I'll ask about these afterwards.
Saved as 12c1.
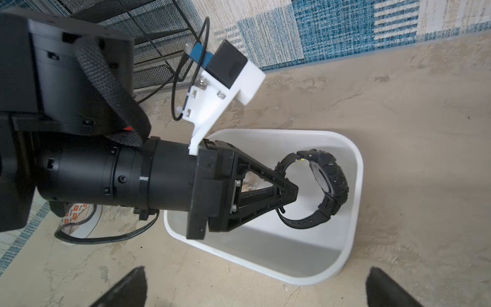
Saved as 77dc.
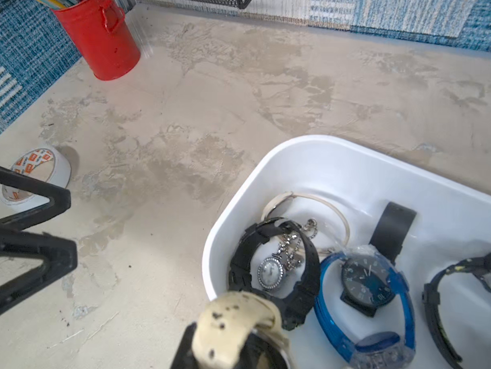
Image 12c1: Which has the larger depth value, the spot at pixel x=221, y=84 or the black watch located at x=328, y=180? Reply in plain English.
The black watch located at x=328, y=180 is farther.
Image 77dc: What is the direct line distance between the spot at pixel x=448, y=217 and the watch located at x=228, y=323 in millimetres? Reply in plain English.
Looks like 213 millimetres.
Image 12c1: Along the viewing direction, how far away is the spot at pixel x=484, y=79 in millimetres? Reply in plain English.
Depth: 293 millimetres.
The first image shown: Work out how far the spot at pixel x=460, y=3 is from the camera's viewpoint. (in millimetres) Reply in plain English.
Close to 348 millimetres.
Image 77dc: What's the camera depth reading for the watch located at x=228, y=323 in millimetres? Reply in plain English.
I'd say 83 millimetres.
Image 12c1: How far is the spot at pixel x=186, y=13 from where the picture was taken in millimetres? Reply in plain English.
Maybe 534 millimetres.
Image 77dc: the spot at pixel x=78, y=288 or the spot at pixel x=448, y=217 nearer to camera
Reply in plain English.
The spot at pixel x=448, y=217 is closer to the camera.
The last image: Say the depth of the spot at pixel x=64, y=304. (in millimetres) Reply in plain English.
It's about 266 millimetres away.
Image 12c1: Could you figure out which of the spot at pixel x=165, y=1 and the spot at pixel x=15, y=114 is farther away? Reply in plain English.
The spot at pixel x=165, y=1 is farther.
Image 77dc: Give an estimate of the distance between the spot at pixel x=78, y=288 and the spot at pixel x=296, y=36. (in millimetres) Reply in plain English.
It comes to 437 millimetres.
